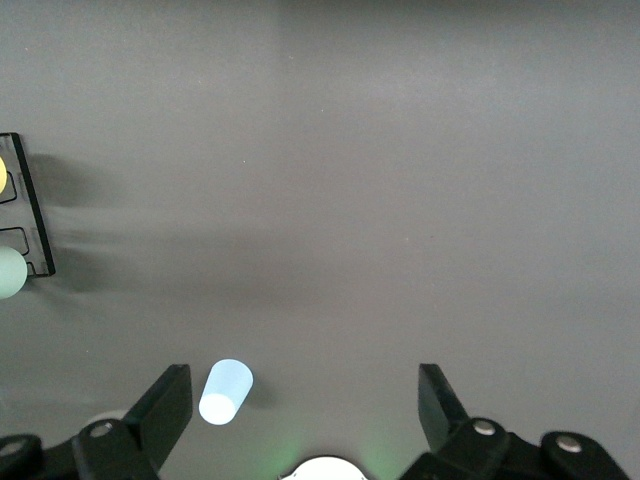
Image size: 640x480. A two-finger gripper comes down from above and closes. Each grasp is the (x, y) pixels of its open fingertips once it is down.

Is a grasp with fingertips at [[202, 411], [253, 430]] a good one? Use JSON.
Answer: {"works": false, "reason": "slips"}

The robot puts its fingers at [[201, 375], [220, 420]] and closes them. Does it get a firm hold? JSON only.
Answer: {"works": true}

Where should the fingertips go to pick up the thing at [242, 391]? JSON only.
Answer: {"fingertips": [[198, 387], [246, 406]]}

